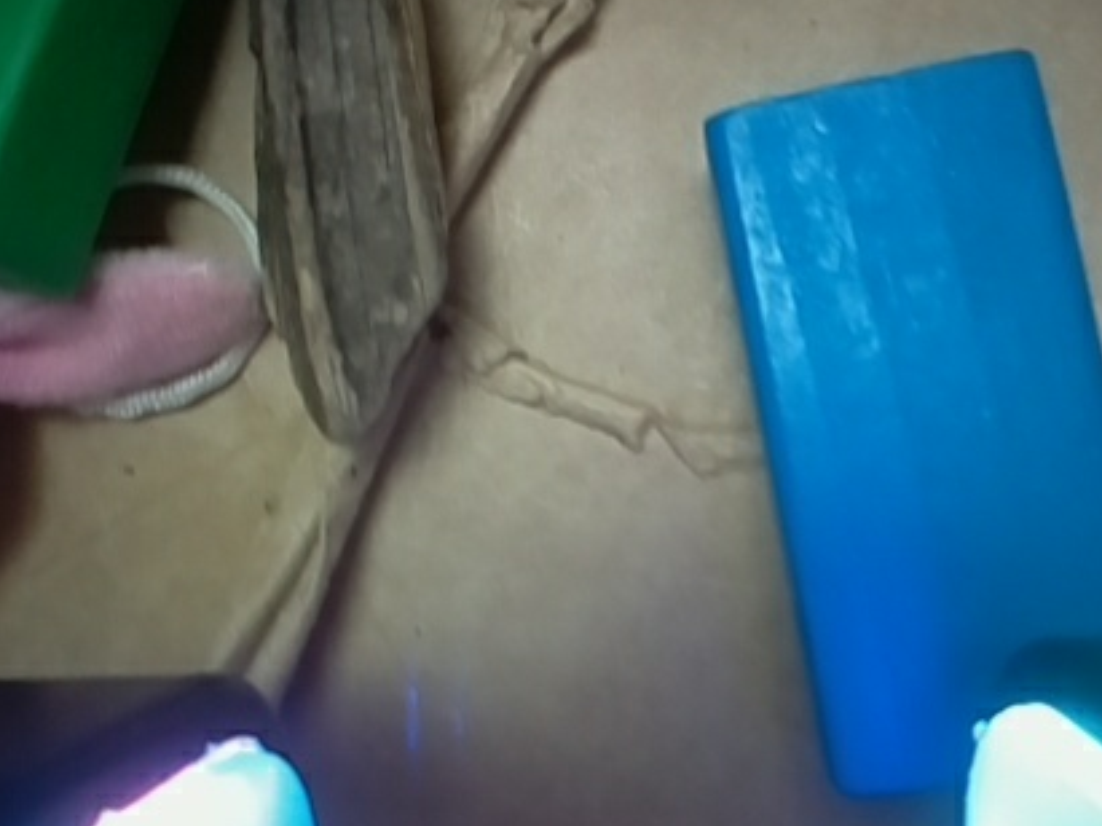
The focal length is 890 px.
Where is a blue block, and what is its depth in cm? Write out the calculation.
Pixel: (904, 253)
Endpoints: (868, 82), (992, 687)
Size in the image = √((992 - 868)² + (687 - 82)²) = 618 px
Physical size ≈ 5.2 cm
Distance from the camera = focal length · physical size / size in the image = 890 · 5.2 / 618 = 7.5 cm
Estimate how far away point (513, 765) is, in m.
0.091
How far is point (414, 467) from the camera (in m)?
0.093
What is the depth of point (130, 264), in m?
0.087
